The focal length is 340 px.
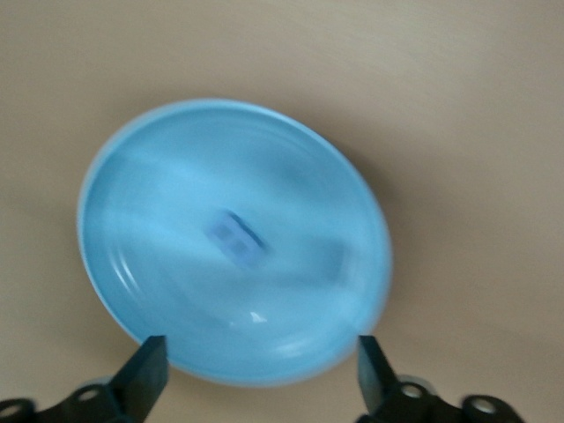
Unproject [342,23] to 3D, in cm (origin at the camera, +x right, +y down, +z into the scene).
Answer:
(3.1, -10.4, 18.4)

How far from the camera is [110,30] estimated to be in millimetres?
198

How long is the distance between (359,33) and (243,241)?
143 mm

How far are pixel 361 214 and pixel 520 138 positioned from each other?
0.326 feet

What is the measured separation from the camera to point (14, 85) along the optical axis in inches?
8.54

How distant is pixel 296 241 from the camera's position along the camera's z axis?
22.6 centimetres

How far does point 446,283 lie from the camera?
0.231m

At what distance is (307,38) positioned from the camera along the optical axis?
0.188 metres

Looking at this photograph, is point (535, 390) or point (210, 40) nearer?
point (210, 40)

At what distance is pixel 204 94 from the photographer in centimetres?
20.5

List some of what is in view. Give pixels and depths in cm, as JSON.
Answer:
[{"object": "blue plate", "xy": [159, 159], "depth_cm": 21.2}]

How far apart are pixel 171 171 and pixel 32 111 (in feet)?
0.334

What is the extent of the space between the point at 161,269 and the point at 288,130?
13.5cm

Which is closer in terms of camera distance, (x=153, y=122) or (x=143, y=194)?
(x=153, y=122)

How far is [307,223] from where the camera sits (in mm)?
220

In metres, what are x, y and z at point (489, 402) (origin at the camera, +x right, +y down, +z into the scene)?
(0.058, 0.053, 0.096)

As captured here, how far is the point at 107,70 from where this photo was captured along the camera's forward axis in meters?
0.207
